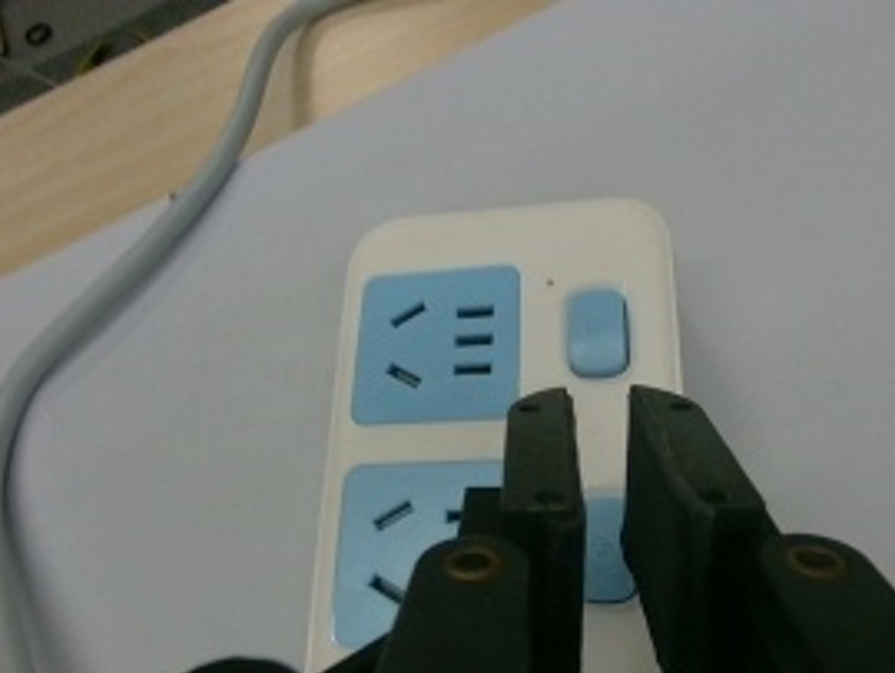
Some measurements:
A gripper closing on the blue switch at x=595, y=319 needs an opening of about 0.01 m.
The distance between the camera and the power strip comes out to 0.15 m.
